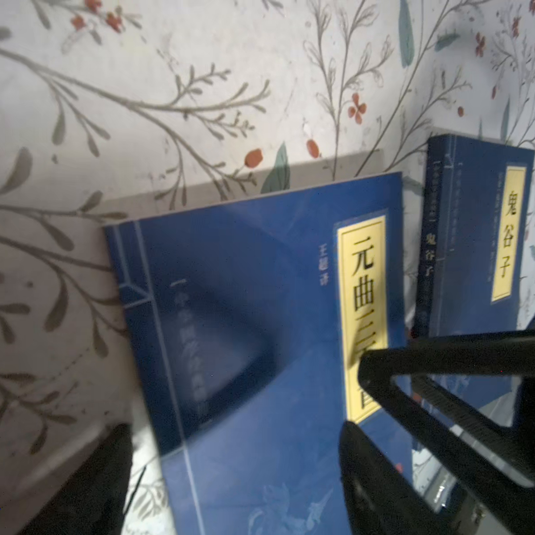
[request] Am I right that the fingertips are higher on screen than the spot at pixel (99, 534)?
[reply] Yes.
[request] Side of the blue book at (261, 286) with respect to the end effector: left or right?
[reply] From what I can see, right.
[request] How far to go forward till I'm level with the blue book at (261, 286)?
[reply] That'd be 1.4 inches.
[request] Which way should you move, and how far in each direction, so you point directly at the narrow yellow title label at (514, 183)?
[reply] 8.0 inches right and 1.6 inches up to line up with the narrow yellow title label at (514, 183).
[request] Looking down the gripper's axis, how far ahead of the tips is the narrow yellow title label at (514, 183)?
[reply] Around 6.2 inches forward.
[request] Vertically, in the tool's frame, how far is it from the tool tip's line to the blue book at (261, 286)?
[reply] Jog 1.2 inches up.
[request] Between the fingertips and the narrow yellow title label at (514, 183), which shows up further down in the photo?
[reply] The fingertips are further down in the photo.
